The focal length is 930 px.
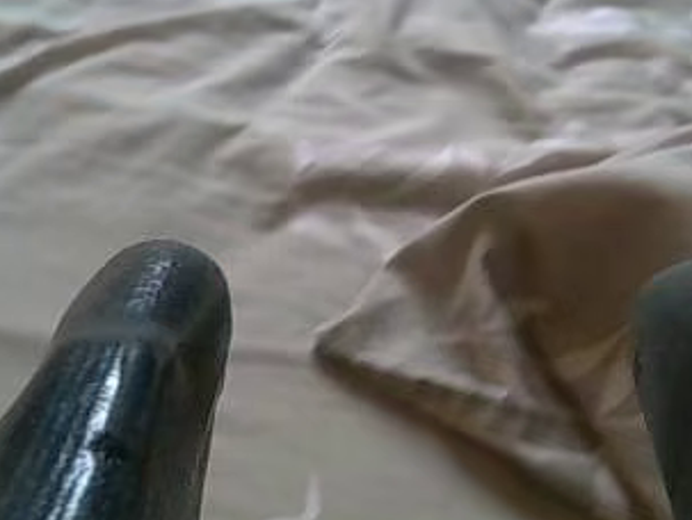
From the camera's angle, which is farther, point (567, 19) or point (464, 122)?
point (567, 19)

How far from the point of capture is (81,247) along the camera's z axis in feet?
1.401

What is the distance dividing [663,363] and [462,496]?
280 millimetres

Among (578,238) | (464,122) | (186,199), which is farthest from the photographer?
(464,122)

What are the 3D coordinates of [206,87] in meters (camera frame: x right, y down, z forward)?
(-0.078, -0.095, 0.504)

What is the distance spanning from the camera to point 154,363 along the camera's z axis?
0.243 ft

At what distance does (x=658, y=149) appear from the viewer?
1.212ft

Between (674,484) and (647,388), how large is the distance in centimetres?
1.1

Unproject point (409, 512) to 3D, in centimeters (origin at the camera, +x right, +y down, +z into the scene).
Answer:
(2.4, 9.8, 35.8)

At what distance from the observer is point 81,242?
16.90 inches

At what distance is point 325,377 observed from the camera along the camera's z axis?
393mm

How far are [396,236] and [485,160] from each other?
0.072 m

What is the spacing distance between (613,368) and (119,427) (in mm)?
323

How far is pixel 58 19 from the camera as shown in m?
0.533

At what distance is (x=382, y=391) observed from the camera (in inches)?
15.33

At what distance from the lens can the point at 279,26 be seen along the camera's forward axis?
21.54 inches

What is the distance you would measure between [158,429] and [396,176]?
40.3 centimetres

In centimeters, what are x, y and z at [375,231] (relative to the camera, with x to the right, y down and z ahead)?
(1.4, -1.4, 44.8)

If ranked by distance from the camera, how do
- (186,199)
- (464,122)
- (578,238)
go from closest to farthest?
(578,238) < (186,199) < (464,122)

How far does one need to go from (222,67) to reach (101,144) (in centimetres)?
8.8

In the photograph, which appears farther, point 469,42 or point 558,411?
point 469,42

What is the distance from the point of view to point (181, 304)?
3.40 inches

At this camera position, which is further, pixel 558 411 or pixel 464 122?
pixel 464 122
